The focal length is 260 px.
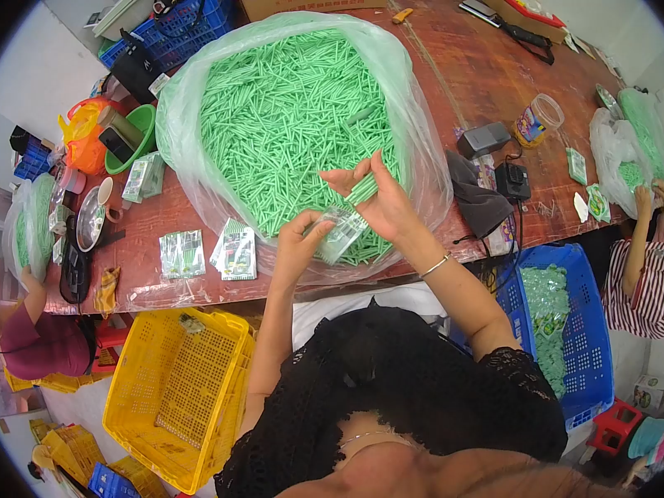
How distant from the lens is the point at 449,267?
0.344 meters

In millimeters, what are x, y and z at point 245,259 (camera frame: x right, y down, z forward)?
(-173, 20, 488)

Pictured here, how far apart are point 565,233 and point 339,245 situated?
0.593 metres

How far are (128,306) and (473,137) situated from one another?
0.959 metres

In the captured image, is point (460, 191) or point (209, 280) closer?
point (460, 191)

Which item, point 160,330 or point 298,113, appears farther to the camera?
point 160,330

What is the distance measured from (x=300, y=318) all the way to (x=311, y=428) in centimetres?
37.7

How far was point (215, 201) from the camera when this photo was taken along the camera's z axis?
0.488 m

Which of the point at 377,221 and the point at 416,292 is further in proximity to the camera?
the point at 416,292

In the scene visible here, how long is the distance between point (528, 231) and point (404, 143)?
1.162ft

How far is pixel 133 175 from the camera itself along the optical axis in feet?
1.599

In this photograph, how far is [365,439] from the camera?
0.616ft

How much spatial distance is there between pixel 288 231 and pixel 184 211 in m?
0.339

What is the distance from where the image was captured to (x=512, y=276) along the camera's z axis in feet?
1.901

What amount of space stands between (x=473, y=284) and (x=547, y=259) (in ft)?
2.102

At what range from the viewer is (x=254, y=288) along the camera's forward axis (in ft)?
1.627

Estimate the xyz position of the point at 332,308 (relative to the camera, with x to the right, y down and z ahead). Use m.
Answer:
(0.000, 0.137, 0.579)

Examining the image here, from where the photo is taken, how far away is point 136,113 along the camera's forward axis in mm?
552

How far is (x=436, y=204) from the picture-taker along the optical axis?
41.7 centimetres

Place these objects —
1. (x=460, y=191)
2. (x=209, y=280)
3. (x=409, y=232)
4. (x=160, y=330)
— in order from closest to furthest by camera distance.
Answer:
1. (x=409, y=232)
2. (x=460, y=191)
3. (x=209, y=280)
4. (x=160, y=330)

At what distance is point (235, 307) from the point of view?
2.702 ft

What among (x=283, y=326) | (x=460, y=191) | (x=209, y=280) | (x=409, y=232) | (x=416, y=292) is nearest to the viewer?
(x=409, y=232)

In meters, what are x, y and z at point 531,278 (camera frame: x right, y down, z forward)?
(0.714, 0.106, 0.702)
